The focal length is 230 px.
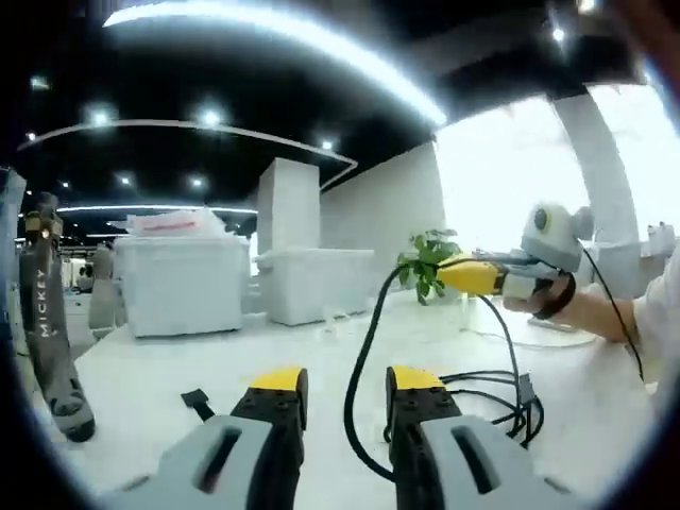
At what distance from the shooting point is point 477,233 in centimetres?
224.3

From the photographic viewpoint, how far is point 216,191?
3.871 meters

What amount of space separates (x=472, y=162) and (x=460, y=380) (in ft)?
9.064

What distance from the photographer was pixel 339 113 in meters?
2.389

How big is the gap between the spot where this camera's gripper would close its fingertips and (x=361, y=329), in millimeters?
504

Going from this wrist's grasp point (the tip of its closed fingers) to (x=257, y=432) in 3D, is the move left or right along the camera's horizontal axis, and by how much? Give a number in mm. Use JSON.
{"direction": "left", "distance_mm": 24}

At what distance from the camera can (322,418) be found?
0.202 meters

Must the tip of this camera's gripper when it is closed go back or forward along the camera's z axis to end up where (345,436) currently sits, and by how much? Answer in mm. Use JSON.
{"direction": "forward", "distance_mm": 43}

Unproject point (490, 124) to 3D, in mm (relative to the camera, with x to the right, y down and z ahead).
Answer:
(1741, -1637, 1955)

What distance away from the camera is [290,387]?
0.082 meters

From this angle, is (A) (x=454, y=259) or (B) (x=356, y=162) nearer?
(A) (x=454, y=259)

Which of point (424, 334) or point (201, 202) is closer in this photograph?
point (424, 334)

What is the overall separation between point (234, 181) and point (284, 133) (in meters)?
1.637

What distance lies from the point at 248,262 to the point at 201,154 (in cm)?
330.7

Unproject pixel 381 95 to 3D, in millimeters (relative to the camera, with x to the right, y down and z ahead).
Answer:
(398, -1903, 2075)

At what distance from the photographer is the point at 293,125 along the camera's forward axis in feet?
8.395

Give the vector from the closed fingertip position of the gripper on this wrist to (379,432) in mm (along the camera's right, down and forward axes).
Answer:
(34, 119, 44)

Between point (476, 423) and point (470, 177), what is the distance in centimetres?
285.1

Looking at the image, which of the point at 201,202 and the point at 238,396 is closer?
the point at 238,396

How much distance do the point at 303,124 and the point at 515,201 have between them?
108.85 inches

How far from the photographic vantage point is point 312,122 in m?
2.549

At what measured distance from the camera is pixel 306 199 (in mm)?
3187

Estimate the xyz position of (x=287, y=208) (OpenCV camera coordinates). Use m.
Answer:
(-0.831, -0.692, 2.965)

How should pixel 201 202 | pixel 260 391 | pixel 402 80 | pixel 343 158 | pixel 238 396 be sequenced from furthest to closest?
pixel 201 202 > pixel 343 158 > pixel 402 80 > pixel 238 396 > pixel 260 391

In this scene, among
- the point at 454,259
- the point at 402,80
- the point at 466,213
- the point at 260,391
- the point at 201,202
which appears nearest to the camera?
the point at 260,391

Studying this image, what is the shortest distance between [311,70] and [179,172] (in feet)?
9.721

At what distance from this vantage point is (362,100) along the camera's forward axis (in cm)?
217.1
